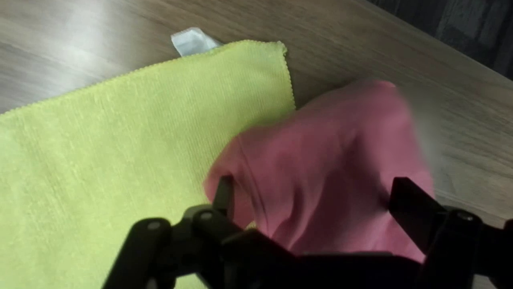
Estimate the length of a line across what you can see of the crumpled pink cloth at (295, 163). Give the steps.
Real size ≈ 13.4 cm
Edges: (216, 159), (429, 172)
Size in pixels = sqrt((429 - 216)^2 + (172 - 159)^2) = 213 px
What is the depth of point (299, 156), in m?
0.16
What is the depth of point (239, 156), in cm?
15.6
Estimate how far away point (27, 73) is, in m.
0.17
